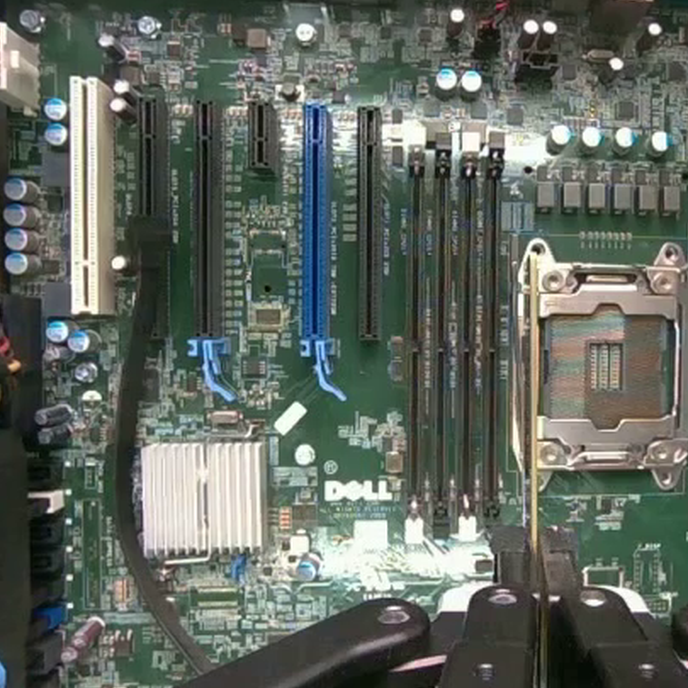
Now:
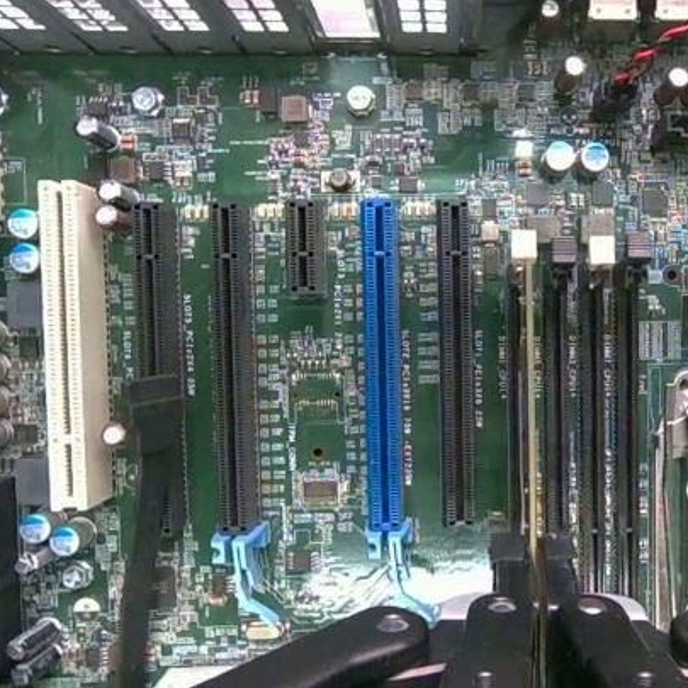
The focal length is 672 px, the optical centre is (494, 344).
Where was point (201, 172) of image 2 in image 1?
[187, 81]
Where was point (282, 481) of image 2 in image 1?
[240, 308]
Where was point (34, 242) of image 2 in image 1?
[64, 122]
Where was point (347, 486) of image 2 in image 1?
[288, 313]
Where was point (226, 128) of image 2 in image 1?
[207, 50]
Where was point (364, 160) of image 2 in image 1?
[307, 78]
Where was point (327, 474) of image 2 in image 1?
[273, 304]
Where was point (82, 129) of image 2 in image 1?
[102, 42]
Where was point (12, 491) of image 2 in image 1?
[39, 307]
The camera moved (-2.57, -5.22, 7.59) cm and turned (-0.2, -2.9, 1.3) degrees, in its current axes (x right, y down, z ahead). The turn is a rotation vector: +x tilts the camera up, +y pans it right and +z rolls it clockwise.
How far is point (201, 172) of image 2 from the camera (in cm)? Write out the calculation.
In image 1: (187, 81)
Lens distortion: small
Corrected for the turn = (187, 81) rotated by (0.2, 2.9, -1.3) degrees = (221, 91)
Shift in y = 91 - 172 = -81 px
Pixels from centre = 91 - 344 = -253 px
Depth = (focal length · move down - pixels from centre · move ahead) / shift = (672 · (-5.22) - (-253) · 7.59) / (-81) = (-3507.84 - (-1920.27)) / (-81) = -1587.57 / (-81) = 19.6 cm
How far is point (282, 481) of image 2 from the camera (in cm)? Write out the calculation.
In image 1: (240, 308)
Lens distortion: small
Corrected for the turn = (240, 308) rotated by (0.2, 2.9, -1.3) degrees = (277, 312)
Shift in y = 312 - 481 = -169 px
Pixels from centre = 312 - 344 = -32 px
Depth = (focal length · move down - pixels from centre · move ahead) / shift = (672 · (-5.22) - (-32) · 7.59) / (-169) = (-3507.84 - (-242.88)) / (-169) = -3264.96 / (-169) = 19.3 cm
